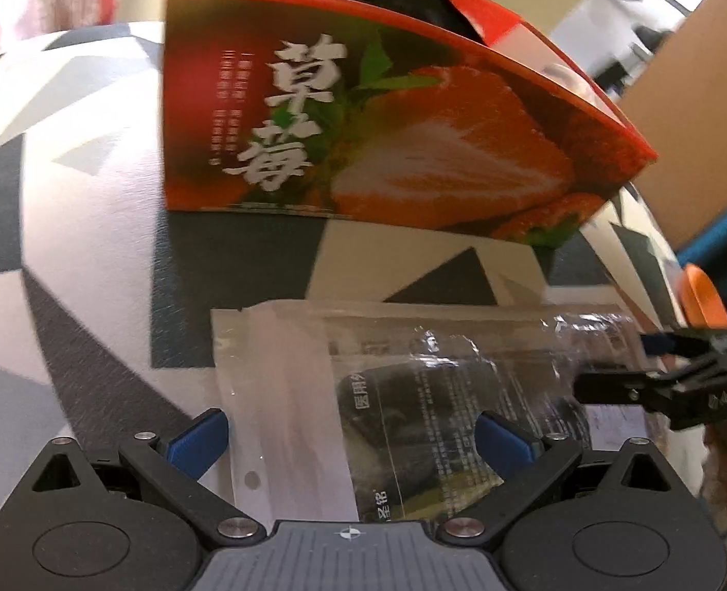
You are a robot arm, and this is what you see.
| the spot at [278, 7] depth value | 11.1 centimetres |
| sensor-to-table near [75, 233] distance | 16.6 centimetres |
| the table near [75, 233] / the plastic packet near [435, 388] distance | 21.2 centimetres |
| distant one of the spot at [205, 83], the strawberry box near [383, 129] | the strawberry box near [383, 129] |
